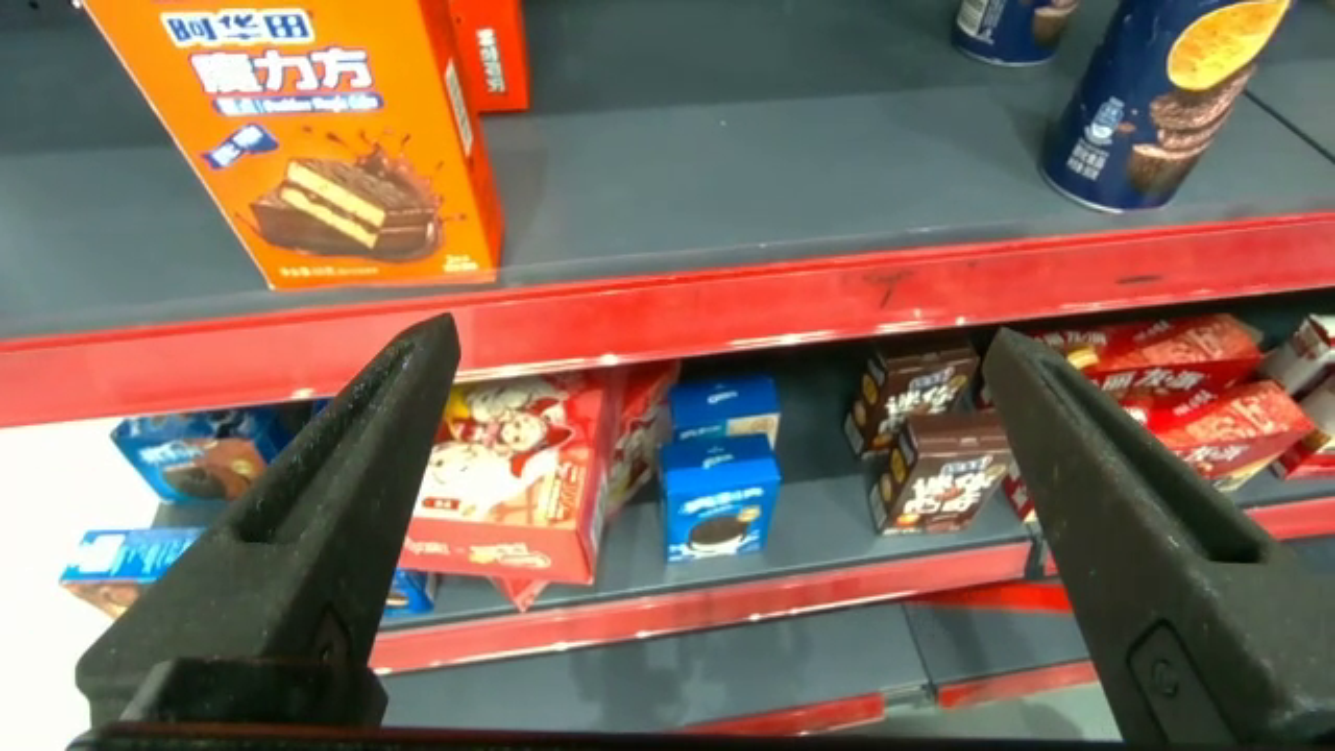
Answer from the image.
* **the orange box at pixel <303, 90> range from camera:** 232 mm
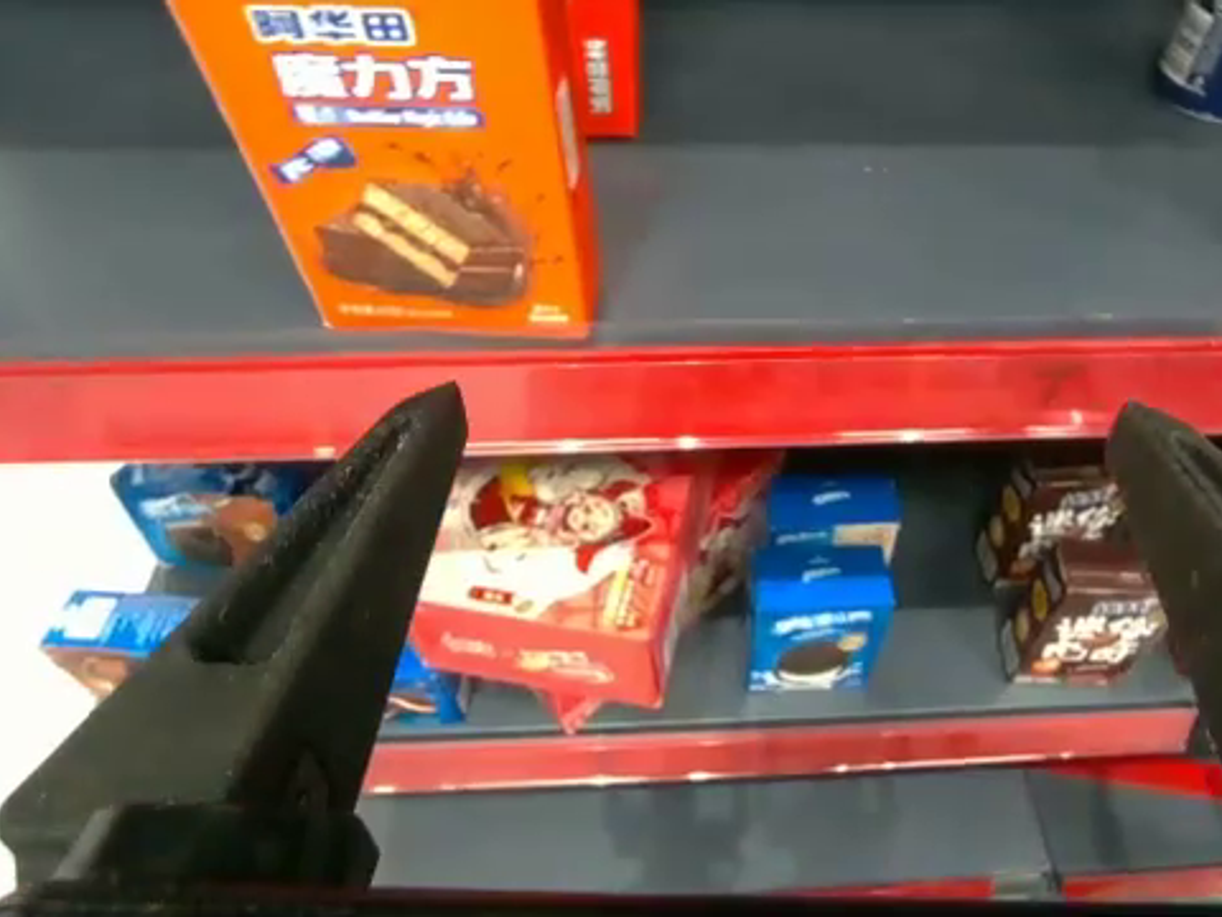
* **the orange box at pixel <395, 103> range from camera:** 245 mm
